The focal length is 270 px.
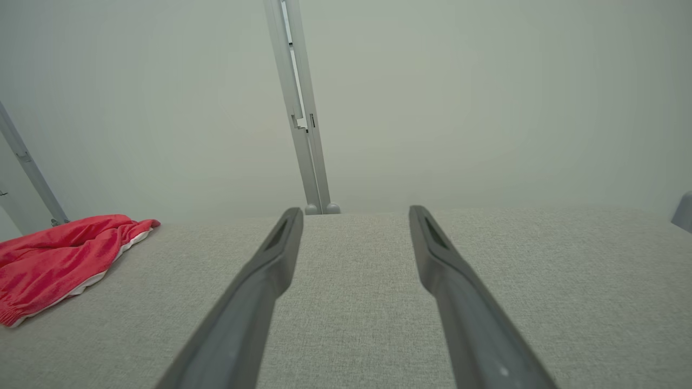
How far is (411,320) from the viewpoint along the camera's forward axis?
0.817 feet

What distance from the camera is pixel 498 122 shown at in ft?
2.071

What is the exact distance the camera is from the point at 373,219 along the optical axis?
450 millimetres

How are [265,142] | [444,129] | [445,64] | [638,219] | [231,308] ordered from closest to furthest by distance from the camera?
[231,308] < [638,219] < [445,64] < [444,129] < [265,142]

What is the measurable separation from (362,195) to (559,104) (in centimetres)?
51.7

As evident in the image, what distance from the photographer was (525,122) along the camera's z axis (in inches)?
24.49

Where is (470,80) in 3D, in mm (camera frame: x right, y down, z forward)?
(285, -259, 604)

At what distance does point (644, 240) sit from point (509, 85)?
16.28 inches

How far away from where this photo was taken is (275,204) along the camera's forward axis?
0.825 metres

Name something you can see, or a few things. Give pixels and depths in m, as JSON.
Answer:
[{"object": "garment", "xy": [60, 259], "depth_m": 0.359}]

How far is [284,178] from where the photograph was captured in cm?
78.3

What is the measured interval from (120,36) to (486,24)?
90.6 cm

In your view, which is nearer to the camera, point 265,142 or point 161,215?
point 265,142

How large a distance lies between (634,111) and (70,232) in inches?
45.96

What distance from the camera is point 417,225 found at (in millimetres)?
100

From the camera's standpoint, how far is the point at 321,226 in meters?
0.443

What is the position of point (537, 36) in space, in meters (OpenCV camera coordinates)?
(0.407, -0.334, 0.549)

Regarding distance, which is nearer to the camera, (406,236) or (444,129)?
(406,236)
